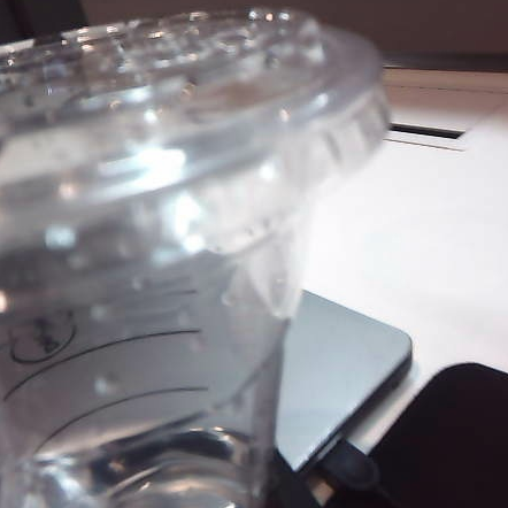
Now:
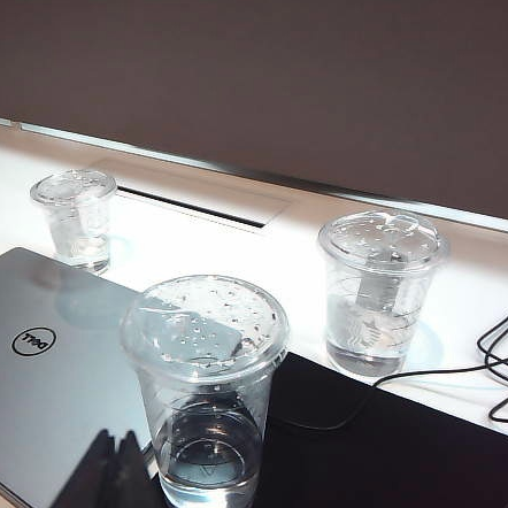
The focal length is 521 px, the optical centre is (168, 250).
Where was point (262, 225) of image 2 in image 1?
[459, 134]
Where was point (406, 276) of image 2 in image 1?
out of view
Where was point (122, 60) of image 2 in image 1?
out of view
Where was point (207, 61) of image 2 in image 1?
out of view
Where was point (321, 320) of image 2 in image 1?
out of view
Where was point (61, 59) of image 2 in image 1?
out of view
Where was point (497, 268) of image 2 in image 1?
out of view
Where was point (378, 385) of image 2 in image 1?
out of view
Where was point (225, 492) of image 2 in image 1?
out of view
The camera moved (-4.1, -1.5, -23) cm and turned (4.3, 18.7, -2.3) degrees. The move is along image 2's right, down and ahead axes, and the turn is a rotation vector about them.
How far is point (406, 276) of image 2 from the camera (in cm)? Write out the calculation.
In image 1: out of view, so can't triangulate
Depth ≈ 38.4 cm
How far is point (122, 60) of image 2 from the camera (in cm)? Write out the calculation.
In image 1: out of view, so can't triangulate
Depth ≈ 88.4 cm
